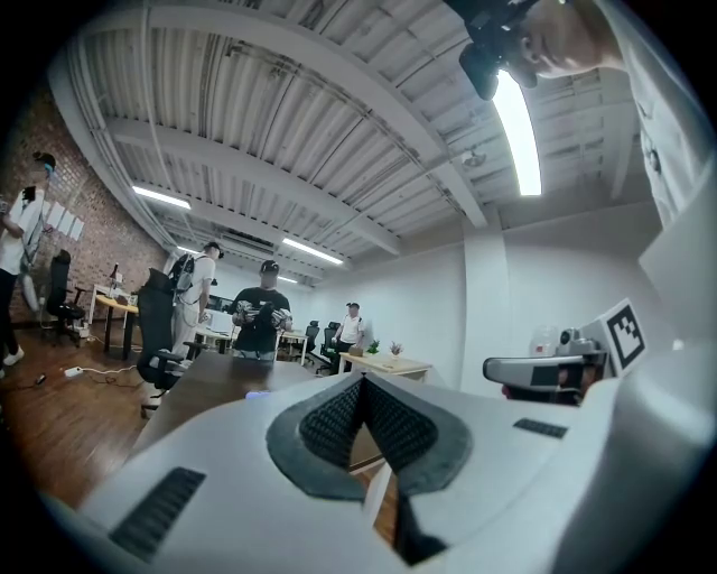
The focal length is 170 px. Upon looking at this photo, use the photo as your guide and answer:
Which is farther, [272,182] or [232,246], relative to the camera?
[232,246]

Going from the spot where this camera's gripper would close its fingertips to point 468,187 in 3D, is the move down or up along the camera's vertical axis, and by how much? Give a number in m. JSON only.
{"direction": "up", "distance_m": 1.128}

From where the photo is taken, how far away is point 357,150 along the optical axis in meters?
1.605

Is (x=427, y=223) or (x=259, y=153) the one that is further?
(x=427, y=223)

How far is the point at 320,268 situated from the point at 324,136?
14.481 ft

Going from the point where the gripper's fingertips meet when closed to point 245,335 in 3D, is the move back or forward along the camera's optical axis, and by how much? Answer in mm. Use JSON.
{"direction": "forward", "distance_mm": 1071}

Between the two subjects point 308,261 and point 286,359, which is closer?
point 286,359

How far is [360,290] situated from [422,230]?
1917mm

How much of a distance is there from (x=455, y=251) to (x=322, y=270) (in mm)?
4333

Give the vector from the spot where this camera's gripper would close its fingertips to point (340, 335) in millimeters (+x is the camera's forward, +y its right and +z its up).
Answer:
(3149, -407, -897)

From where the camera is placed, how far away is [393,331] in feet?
9.750

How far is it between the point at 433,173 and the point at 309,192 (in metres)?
1.639

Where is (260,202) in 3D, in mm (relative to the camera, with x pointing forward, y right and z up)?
(2594, -1792, 1541)

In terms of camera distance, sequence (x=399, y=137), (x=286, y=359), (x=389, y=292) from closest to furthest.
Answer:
(x=399, y=137), (x=389, y=292), (x=286, y=359)

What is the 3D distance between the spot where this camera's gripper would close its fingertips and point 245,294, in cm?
155.4

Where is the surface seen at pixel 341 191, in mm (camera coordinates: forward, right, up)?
(2269, -279, 1419)

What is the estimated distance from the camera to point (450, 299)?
229.4cm

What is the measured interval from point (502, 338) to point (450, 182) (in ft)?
5.781

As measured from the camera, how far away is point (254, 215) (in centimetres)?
299.5

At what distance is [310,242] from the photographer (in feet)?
12.597

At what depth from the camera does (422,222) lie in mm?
2702

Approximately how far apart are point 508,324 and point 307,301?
5.641 m

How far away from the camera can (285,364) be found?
49.81 inches

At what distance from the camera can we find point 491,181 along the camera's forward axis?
61.53 inches

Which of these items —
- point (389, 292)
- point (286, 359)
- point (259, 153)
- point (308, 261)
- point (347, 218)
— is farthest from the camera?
point (308, 261)

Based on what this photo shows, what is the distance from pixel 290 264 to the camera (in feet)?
16.709

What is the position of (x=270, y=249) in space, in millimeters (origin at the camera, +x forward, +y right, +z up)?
(4077, -2352, 1011)
